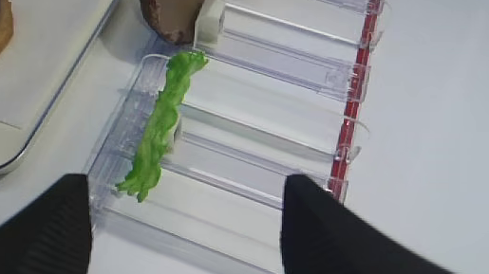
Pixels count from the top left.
Going 10 centimetres along the direction the fingers point: short of the red strip near <346, 136> still? Yes.
Which direction, left or right, aligns the end effector with the red strip near <346, 136>? Tell me briefly. Right!
